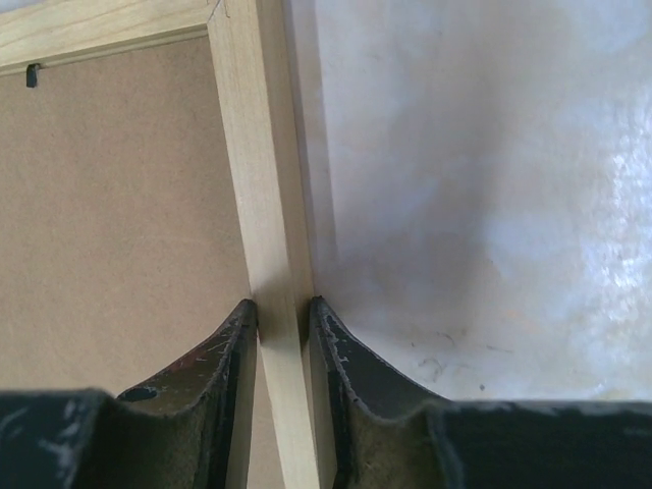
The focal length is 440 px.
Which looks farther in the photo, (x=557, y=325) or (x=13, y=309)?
(x=13, y=309)

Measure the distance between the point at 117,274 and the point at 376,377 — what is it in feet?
0.428

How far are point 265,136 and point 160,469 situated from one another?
90mm

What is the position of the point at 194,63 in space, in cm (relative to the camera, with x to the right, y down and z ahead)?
(-3.9, -5.3, 12.7)

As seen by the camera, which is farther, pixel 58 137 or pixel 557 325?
pixel 58 137

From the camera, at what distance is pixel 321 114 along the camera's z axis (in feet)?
0.412

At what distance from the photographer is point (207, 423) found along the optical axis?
64 millimetres

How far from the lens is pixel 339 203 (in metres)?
0.133

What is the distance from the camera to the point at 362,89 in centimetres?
11.9

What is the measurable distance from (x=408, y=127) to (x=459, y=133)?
13 mm

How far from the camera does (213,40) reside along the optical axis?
0.381 feet

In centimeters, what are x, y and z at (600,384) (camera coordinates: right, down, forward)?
(7.6, 3.9, 12.6)

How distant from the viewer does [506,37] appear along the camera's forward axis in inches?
4.09

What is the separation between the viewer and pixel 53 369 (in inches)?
8.62

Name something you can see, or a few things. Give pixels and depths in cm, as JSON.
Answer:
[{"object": "tabletop", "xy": [638, 234], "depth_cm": 10.9}]

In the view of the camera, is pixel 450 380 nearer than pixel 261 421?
Yes

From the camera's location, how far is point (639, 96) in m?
0.100

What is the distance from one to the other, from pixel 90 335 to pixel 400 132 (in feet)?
0.544
